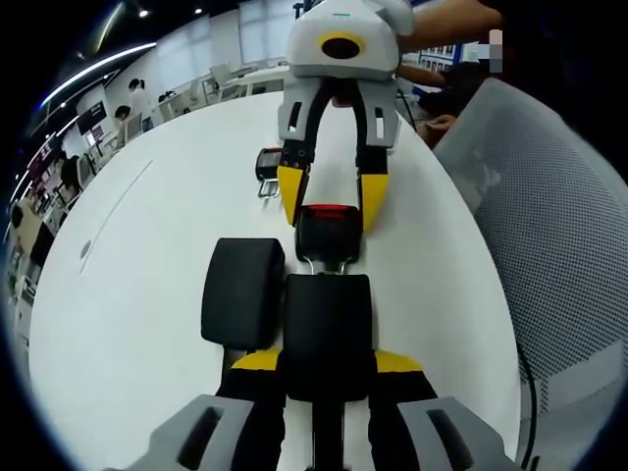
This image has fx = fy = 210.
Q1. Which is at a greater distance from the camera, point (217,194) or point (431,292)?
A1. Point (217,194)

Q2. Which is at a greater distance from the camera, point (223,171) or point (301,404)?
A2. Point (223,171)

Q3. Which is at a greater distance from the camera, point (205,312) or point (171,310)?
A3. Point (171,310)

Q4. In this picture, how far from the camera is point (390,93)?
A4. 12.4 centimeters

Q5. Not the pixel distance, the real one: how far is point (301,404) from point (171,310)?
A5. 13.1 centimeters

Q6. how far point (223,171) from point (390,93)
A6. 22.9 centimeters

